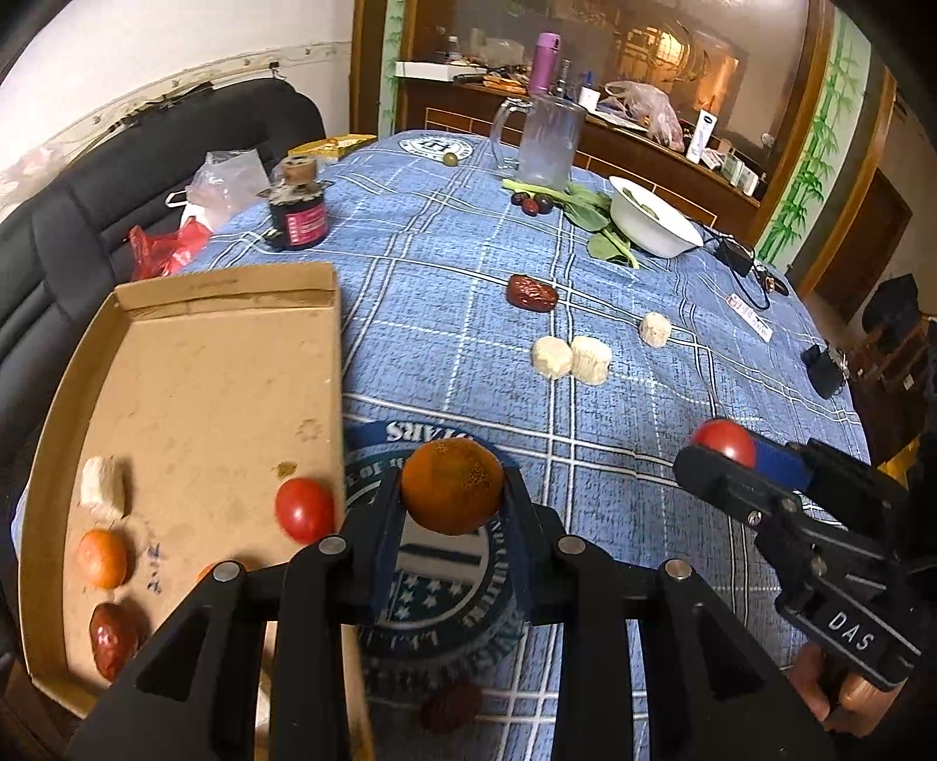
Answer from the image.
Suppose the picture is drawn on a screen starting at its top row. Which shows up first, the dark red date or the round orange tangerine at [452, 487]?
The dark red date
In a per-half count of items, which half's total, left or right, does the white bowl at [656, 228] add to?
Right
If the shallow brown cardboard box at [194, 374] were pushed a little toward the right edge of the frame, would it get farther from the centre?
No
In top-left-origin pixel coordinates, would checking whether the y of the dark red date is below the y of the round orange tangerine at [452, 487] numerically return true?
Yes
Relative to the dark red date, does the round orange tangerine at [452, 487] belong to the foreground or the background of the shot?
The foreground
